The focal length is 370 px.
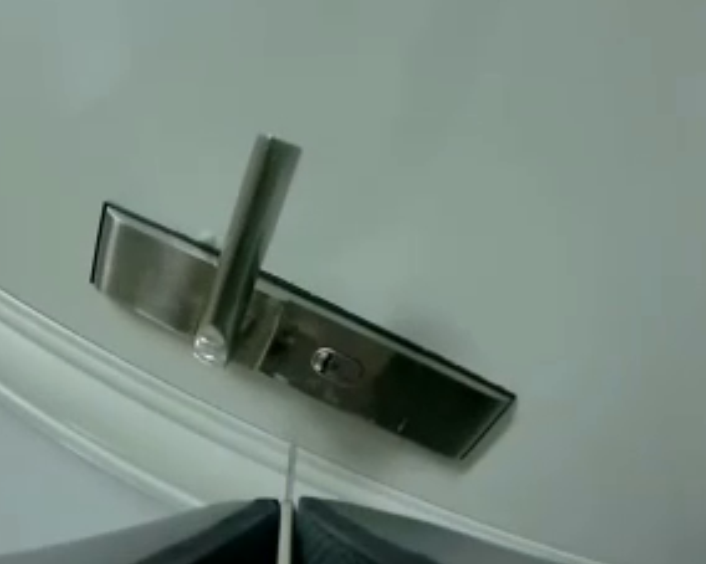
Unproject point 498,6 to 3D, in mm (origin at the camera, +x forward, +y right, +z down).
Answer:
(191, 87, -157)

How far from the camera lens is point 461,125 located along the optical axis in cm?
21.3

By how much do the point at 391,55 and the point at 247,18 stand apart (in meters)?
0.09

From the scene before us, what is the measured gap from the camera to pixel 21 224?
24.8 centimetres

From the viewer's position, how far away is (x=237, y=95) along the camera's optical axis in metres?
0.21

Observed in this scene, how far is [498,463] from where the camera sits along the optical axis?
28.0 cm

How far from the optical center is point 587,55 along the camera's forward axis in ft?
0.64

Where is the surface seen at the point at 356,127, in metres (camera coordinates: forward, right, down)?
(0.217, 0.004, -0.091)

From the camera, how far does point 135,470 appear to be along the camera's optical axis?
28.2 centimetres

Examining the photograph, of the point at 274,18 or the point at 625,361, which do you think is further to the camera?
the point at 625,361

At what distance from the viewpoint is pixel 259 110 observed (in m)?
0.22

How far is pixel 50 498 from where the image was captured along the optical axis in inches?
13.93

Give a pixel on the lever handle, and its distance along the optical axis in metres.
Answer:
[254, 227], 0.173 metres

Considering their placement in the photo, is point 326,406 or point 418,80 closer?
point 418,80

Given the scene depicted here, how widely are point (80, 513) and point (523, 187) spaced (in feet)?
1.93

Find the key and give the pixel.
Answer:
[289,470]

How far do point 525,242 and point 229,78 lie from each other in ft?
0.68

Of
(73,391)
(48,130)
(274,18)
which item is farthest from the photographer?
(73,391)

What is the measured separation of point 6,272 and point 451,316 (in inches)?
15.19

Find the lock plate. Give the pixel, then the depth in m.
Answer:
(416, 388), 0.254 m
